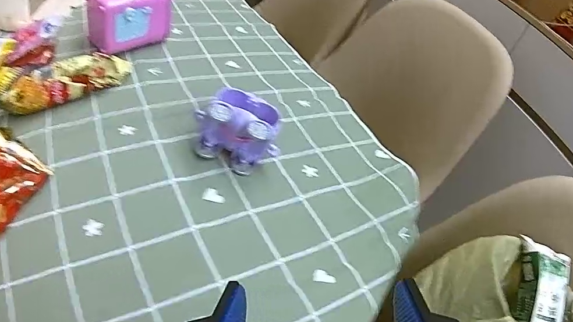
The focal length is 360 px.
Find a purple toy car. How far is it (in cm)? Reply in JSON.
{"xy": [239, 121], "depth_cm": 27.6}
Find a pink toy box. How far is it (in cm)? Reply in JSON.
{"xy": [128, 14], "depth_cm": 31.2}
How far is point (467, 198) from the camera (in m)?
0.996
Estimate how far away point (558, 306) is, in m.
0.315
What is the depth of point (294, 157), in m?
0.339
